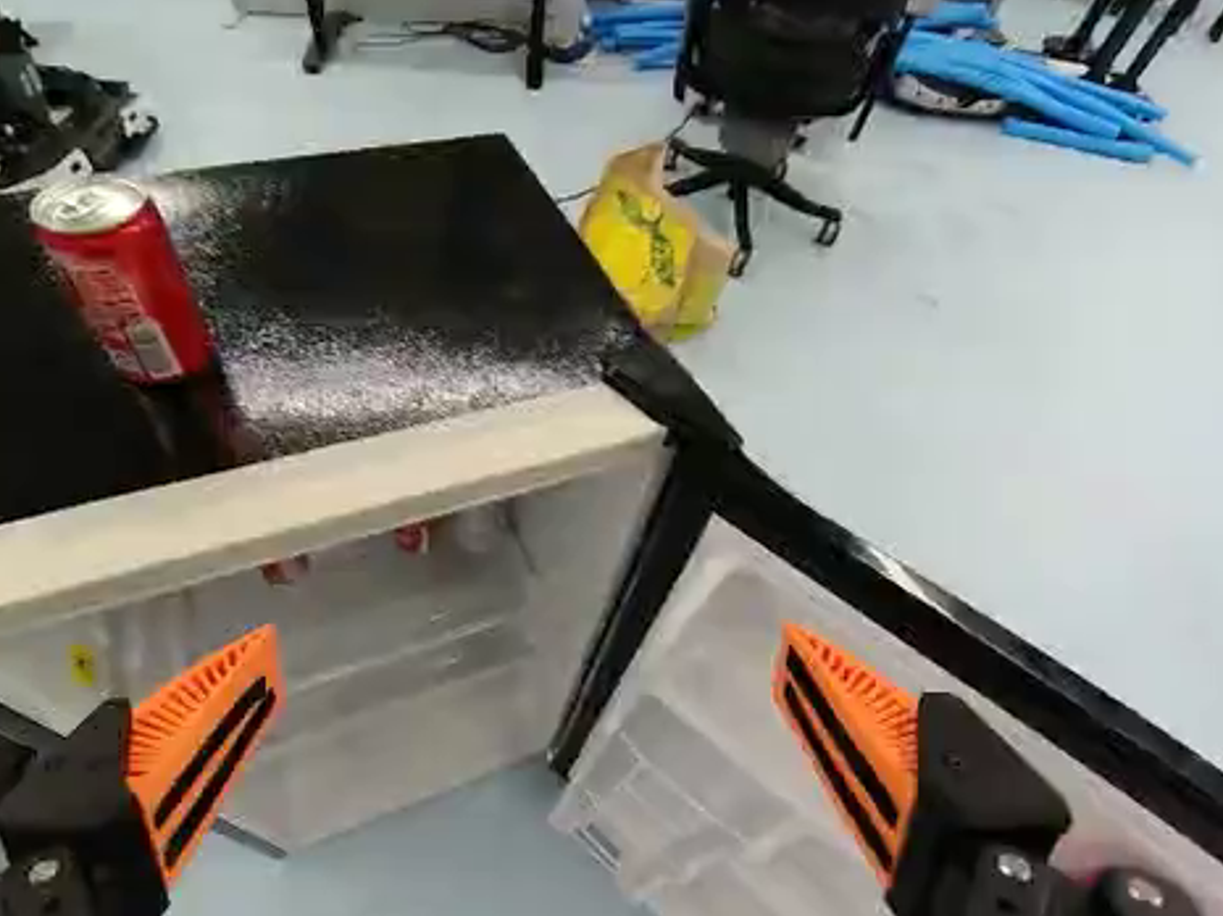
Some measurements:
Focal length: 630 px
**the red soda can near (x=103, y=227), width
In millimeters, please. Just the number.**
58

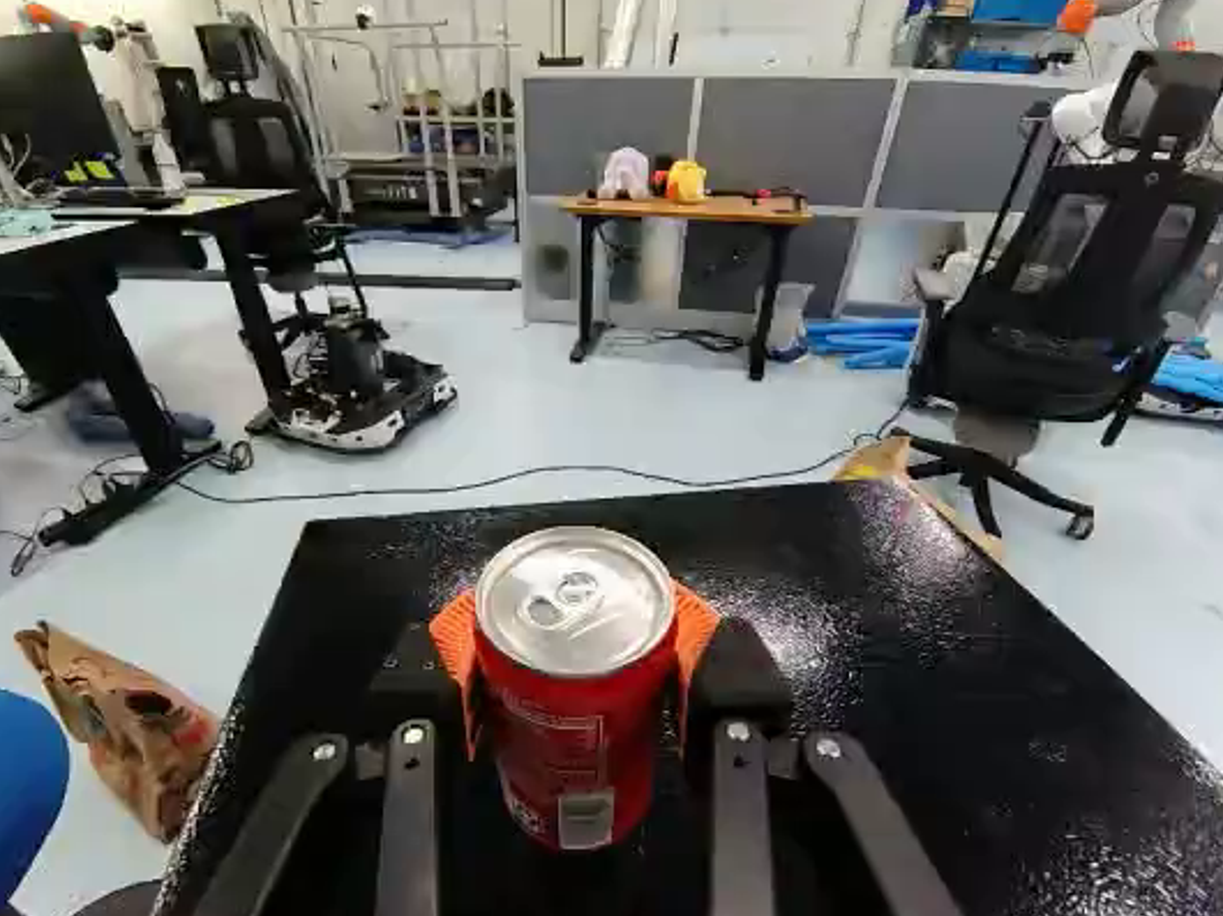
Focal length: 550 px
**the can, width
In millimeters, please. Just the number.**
48

